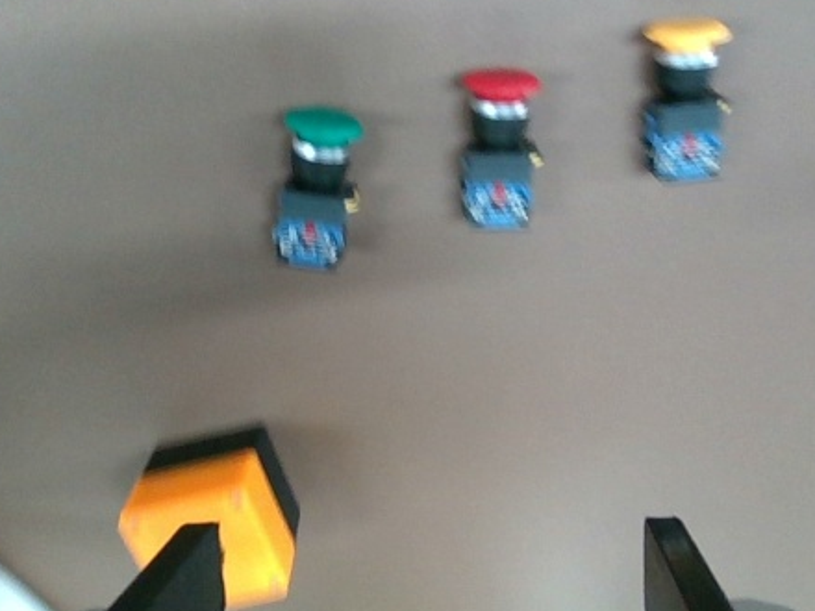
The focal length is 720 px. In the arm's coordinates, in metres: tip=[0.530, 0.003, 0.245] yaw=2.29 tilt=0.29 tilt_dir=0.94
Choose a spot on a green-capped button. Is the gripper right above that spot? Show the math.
Green-capped button: at (325, 128)
Where the gripper would land: (425, 204)
Gap right in the picture ≈ -0.048 m
Gap up in the picture ≈ 0.049 m
Picture right, in the arm's axes = (cos(yaw), sin(yaw)) = (cos(2.29), sin(2.29)) = (-0.659, 0.752)
Picture up, in the arm's axes = (-sin(yaw), cos(yaw)) = (-0.752, -0.659)
Move = gap right × picture right + gap up × picture up = -0.048 × (-0.659, 0.752) + 0.049 × (-0.752, -0.659) = (-0.005, -0.068) m
Target = tip + move = (0.530, 0.003) + (-0.005, -0.068) = (0.525, -0.065) m
Distance to move = √((-0.005)² + (-0.068)²) = 0.068 m
Lined up (within 0.02 m)? 0.068 ≥ 0.02, so no
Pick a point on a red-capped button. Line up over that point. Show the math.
Red-capped button: at (495, 84)
Where the gripper would land: (425, 204)
Gap right in the picture ≈ 0.036 m
Gap up in the picture ≈ 0.068 m
Picture right, in the arm's axes = (cos(yaw), sin(yaw)) = (cos(2.29), sin(2.29)) = (-0.659, 0.752)
Picture up, in the arm's axes = (-sin(yaw), cos(yaw)) = (-0.752, -0.659)
Move = gap right × picture right + gap up × picture up = 0.036 × (-0.659, 0.752) + 0.068 × (-0.752, -0.659) = (-0.075, -0.018) m
Target = tip + move = (0.530, 0.003) + (-0.075, -0.018) = (0.455, -0.015) m
Distance to move = √((-0.075)² + (-0.018)²) = 0.077 m
Lined up before the move (within 0.02 m)? 0.077 ≥ 0.02, so no
